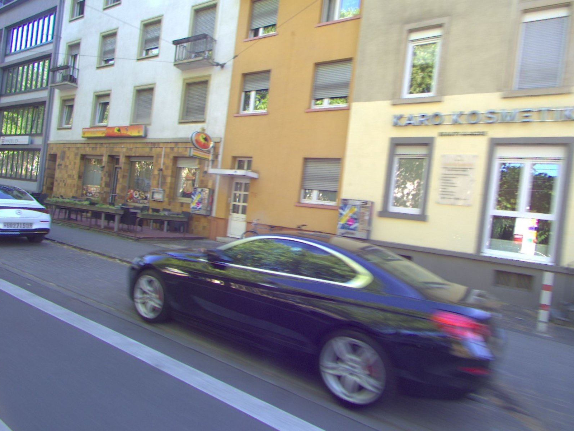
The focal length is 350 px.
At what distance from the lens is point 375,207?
976cm

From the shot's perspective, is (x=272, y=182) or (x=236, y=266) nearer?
(x=236, y=266)

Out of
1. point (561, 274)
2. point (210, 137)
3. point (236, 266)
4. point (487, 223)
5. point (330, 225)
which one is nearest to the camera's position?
point (236, 266)

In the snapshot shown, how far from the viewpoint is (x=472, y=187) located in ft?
27.6

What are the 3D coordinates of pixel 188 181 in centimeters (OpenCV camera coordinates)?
(-424, -142, 1555)

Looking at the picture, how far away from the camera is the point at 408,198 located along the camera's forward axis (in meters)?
9.48

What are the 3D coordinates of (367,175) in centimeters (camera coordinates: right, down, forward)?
(228, -109, 993)

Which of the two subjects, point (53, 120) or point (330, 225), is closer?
point (330, 225)

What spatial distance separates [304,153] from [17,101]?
23668mm

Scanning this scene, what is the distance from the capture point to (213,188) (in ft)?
47.0

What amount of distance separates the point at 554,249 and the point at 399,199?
12.0ft

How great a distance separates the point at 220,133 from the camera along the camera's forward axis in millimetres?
14353

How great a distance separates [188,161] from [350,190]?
27.1 ft

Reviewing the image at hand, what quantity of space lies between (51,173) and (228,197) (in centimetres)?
1477

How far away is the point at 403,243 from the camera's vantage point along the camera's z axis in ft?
30.3

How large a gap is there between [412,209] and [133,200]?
13.7 m

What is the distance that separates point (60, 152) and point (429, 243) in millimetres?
21332

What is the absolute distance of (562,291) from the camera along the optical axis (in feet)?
23.9

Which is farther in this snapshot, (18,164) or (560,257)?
(18,164)

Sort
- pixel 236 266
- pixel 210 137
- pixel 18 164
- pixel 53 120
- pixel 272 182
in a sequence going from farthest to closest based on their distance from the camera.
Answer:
pixel 18 164
pixel 53 120
pixel 210 137
pixel 272 182
pixel 236 266

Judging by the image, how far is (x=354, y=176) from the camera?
10140mm

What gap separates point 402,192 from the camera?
9640 mm

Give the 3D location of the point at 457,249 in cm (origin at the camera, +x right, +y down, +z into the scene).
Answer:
(418, 81, 851)
